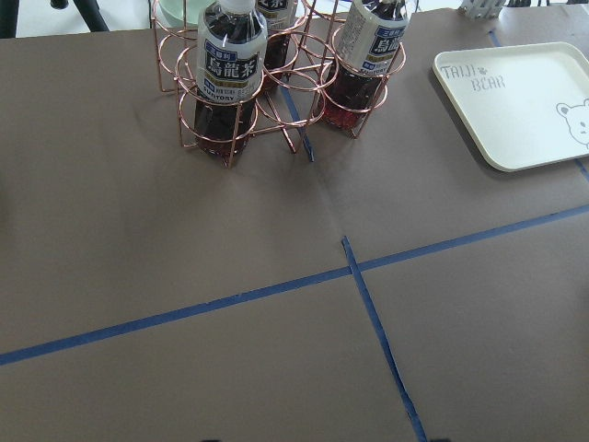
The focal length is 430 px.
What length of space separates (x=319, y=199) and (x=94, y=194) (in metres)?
0.25

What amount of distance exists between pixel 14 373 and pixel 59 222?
0.491ft

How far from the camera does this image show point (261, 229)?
1.584 feet

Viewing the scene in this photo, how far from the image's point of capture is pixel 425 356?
1.482 ft

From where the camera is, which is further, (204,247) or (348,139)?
(348,139)

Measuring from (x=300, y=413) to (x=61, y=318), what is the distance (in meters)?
0.24

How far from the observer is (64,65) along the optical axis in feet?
1.75

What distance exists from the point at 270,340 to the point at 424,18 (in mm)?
590

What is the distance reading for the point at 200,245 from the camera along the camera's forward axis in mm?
461

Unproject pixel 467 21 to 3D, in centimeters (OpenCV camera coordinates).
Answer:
(29.4, -34.5, 73.1)

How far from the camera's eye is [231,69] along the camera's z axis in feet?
1.24

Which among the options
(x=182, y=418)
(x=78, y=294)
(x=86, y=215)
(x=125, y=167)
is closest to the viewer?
(x=182, y=418)

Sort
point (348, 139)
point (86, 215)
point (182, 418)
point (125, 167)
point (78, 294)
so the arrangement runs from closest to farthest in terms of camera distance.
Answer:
point (182, 418), point (78, 294), point (86, 215), point (125, 167), point (348, 139)

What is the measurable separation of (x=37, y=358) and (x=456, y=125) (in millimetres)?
579

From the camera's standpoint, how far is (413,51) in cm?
67.0

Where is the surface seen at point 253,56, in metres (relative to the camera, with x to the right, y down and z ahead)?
(-0.036, -0.146, 0.375)

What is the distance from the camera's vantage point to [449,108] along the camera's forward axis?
0.63m

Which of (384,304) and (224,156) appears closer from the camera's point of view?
(384,304)

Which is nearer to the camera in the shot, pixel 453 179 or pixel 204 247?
pixel 204 247

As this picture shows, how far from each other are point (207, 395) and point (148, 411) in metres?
0.05

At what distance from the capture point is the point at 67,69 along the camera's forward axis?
531 mm

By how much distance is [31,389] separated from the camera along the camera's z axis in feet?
1.22

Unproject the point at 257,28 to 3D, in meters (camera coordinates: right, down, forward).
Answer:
(-0.032, -0.167, 0.366)
